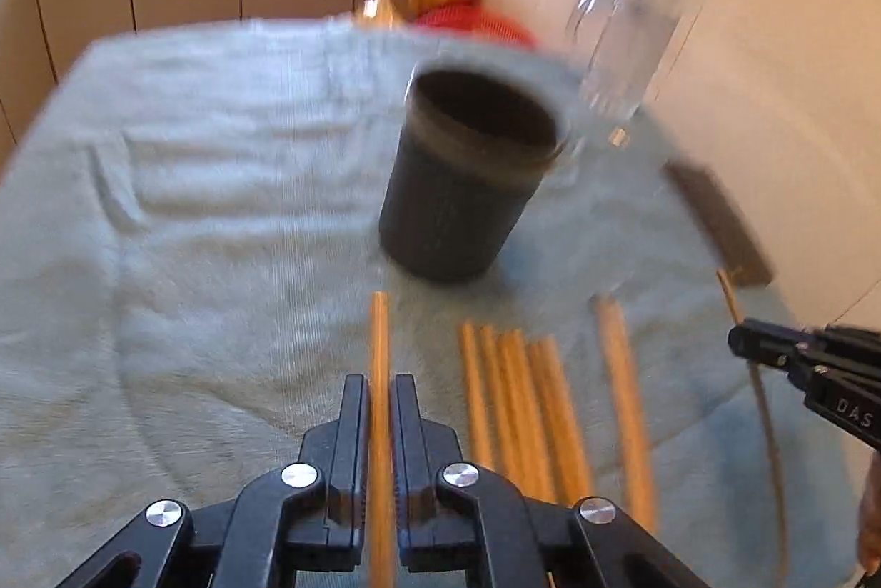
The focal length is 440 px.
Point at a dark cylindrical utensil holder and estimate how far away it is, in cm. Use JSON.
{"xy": [480, 145], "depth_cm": 17.3}
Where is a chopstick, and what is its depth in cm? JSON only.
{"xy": [611, 322], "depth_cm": 25.3}
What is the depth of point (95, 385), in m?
0.179
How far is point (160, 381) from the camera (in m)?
0.188
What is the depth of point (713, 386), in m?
0.234
